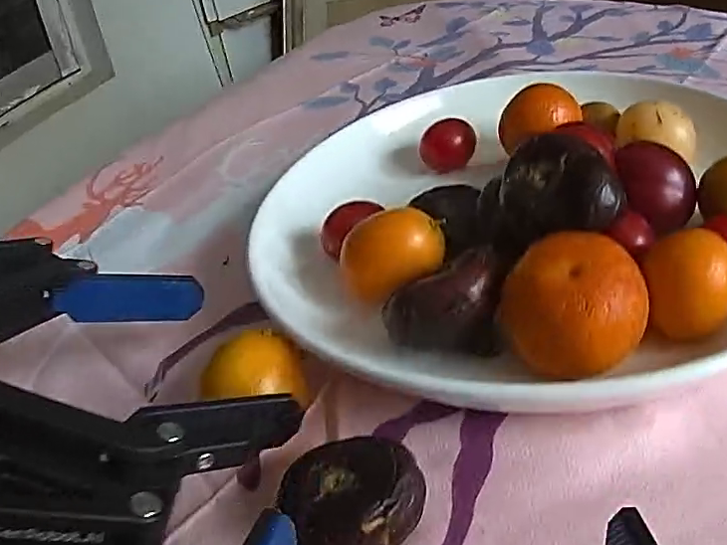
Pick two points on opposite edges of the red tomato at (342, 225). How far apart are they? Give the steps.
True span ≈ 2.7 cm
Edges: (322, 247), (366, 200)
Span in pixels = √((366 − 322)² + (247 − 200)²) = 64 px
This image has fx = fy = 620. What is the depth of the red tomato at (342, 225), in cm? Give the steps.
Depth = focal length × true span ÷ span in pixels = 620 × 2.7 ÷ 64 = 26.2 cm
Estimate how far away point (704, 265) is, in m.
0.184
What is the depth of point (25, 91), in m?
1.016
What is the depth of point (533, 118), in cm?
27.8
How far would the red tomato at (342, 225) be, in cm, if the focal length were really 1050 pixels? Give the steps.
Depth = focal length × true span ÷ span in pixels = 1050 × 2.7 ÷ 64 = 44.3 cm
